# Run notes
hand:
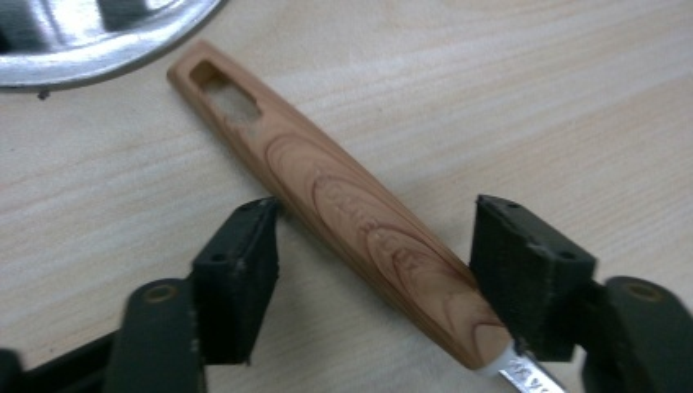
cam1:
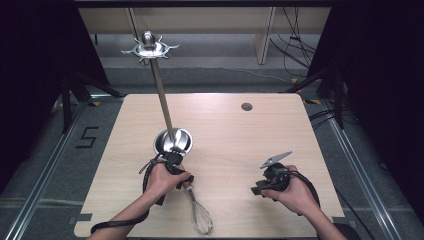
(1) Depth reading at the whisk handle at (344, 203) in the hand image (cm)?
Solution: It's roughly 9.6 centimetres from the lens.
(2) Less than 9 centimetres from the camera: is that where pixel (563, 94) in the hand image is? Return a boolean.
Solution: False
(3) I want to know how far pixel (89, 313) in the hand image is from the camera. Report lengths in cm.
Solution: Its depth is about 10.2 centimetres.
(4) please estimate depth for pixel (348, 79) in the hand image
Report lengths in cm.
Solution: It's 11.9 centimetres away.
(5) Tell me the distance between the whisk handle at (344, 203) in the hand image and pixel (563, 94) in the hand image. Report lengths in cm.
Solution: 9.8 centimetres or so.
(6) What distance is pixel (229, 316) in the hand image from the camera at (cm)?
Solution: I'd estimate 6.4 centimetres.
